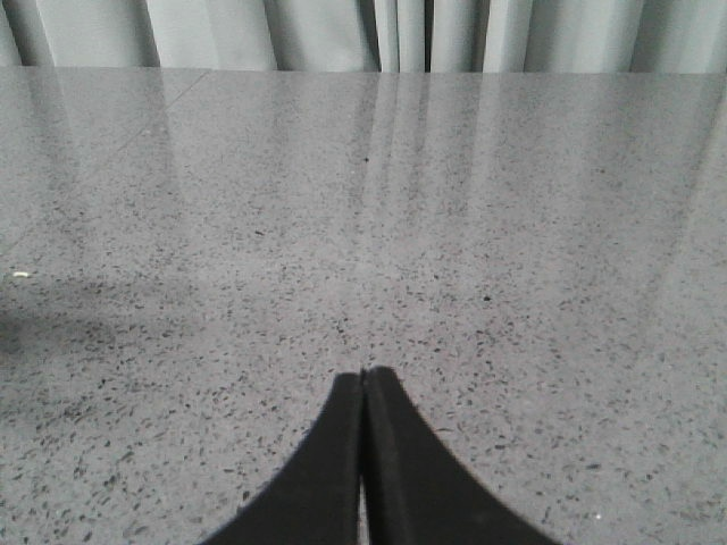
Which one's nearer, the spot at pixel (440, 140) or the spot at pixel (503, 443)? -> the spot at pixel (503, 443)
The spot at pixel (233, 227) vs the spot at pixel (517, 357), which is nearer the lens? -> the spot at pixel (517, 357)
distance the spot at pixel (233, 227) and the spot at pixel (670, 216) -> 24.9 centimeters
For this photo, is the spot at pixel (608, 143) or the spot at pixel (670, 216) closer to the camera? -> the spot at pixel (670, 216)
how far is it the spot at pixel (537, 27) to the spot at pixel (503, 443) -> 55.4 centimeters
